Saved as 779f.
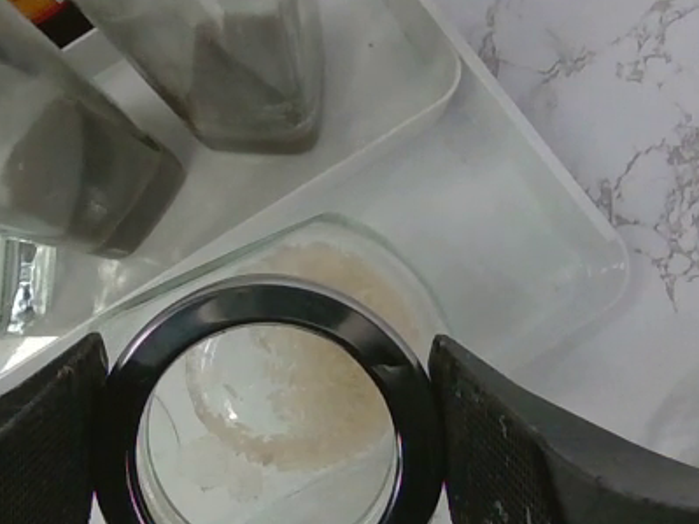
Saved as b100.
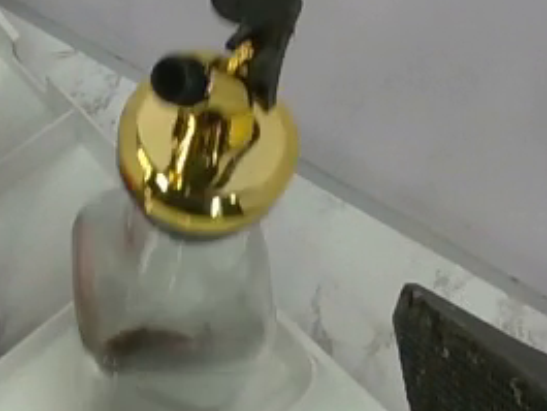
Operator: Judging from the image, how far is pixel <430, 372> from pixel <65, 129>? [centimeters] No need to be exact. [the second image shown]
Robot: 32 cm
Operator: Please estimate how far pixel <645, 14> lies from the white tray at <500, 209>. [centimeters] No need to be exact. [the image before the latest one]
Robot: 11 cm
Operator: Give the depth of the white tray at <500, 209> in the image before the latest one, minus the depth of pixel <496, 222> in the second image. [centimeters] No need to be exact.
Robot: -14 cm
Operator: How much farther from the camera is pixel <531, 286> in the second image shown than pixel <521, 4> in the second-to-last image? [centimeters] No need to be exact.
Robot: 15 cm
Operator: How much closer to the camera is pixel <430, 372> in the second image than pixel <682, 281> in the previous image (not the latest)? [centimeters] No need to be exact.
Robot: 16 cm
